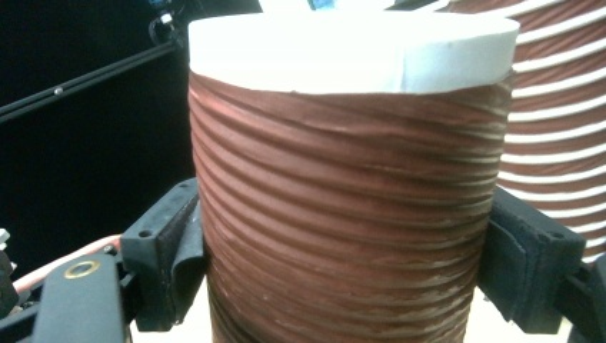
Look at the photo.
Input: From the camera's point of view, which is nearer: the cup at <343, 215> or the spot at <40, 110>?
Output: cup at <343, 215>
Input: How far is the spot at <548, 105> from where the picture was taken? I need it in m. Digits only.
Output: 0.158
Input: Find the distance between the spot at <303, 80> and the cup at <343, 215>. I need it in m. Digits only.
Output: 0.023
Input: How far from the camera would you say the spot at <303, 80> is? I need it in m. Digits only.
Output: 0.045
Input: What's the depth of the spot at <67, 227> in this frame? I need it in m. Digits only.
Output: 1.135
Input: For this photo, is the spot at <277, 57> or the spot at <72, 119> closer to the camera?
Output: spot at <277, 57>
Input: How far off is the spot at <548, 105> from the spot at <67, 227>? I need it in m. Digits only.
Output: 1.411
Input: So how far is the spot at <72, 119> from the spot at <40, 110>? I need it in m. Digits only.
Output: 0.088
